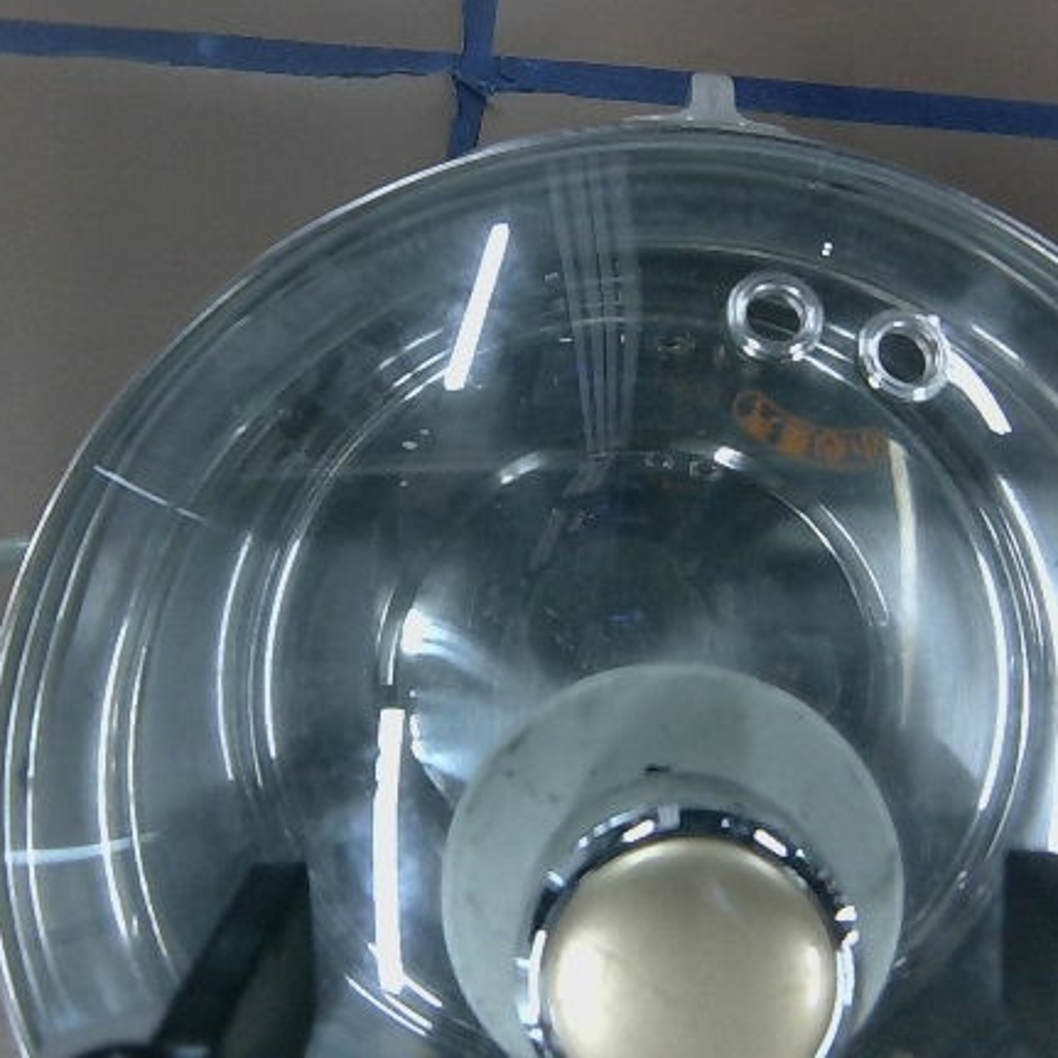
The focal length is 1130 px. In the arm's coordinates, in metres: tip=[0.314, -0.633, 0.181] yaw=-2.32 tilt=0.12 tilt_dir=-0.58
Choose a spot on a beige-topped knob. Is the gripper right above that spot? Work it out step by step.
Beige-topped knob: at (695, 961)
Where the gripper would land: (651, 888)
Offset right in the picture ≈ 0.004 m
Offset up in the picture ≈ -0.003 m
Picture right, in the arm's axes = (cos(yaw), sin(yaw)) = (cos(-2.32), sin(-2.32)) = (-0.681, -0.732)
Picture up, in the arm's axes = (-sin(yaw), cos(yaw)) = (0.732, -0.681)
Move = offset right * picture right + offset up * picture up = 0.004 * (-0.681, -0.732) + (-0.003) * (0.732, -0.681) = (-0.005, -0.001) m
New position = tip + move = (0.314, -0.633) + (-0.005, -0.001) = (0.309, -0.634) m
Distance to move = sqrt((-0.005)^2 + (-0.001)^2) = 0.005 m
Lined up (within 0.02 m)? 0.005 < 0.02, so yes
